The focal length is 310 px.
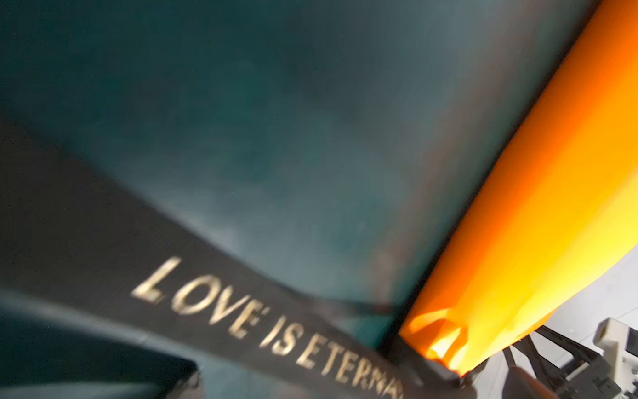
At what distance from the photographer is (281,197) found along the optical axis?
83 mm

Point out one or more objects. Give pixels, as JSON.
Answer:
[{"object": "knot", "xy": [441, 391]}]

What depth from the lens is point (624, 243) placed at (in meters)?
0.18

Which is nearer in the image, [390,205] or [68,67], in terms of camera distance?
[68,67]

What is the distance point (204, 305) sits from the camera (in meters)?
0.08

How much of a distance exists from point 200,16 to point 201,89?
1.1cm

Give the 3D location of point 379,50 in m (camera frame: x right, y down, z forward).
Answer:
(0.016, -0.035, 0.079)

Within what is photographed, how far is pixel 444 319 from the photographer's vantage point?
6.69 inches

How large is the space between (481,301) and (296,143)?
146 millimetres

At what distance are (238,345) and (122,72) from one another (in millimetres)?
66

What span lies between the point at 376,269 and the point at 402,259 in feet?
0.06

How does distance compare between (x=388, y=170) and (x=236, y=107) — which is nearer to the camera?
(x=236, y=107)

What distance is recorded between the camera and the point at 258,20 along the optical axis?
61mm

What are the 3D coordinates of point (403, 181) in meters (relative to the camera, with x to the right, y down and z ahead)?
(0.032, -0.006, 0.114)

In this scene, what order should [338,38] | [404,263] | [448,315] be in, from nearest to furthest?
[338,38] → [404,263] → [448,315]

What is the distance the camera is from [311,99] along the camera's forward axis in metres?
0.07

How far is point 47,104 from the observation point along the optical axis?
5.0 centimetres

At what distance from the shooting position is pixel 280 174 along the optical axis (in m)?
0.08
